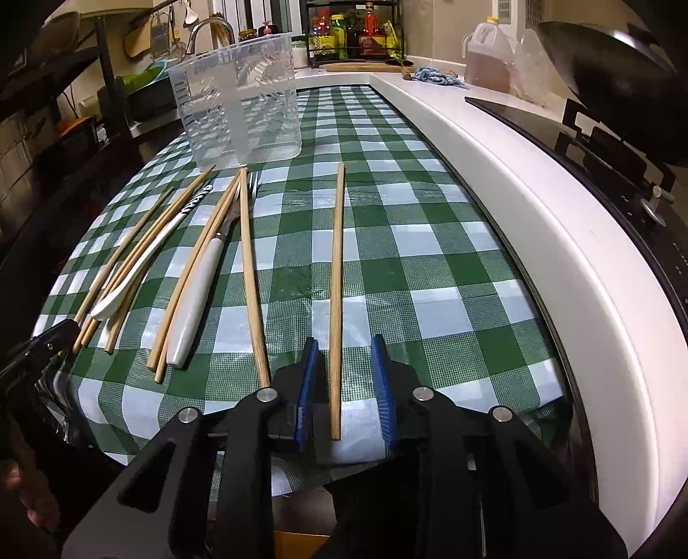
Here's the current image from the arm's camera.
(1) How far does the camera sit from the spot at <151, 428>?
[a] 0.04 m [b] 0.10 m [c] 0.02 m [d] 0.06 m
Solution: [b] 0.10 m
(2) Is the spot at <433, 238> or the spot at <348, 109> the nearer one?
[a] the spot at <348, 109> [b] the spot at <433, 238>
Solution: [b] the spot at <433, 238>
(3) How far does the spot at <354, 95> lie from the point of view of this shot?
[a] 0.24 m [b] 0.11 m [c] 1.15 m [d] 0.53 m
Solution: [d] 0.53 m
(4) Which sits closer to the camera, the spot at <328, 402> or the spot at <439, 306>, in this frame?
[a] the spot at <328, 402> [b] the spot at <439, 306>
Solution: [a] the spot at <328, 402>
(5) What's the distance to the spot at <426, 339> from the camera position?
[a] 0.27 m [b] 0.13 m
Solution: [b] 0.13 m
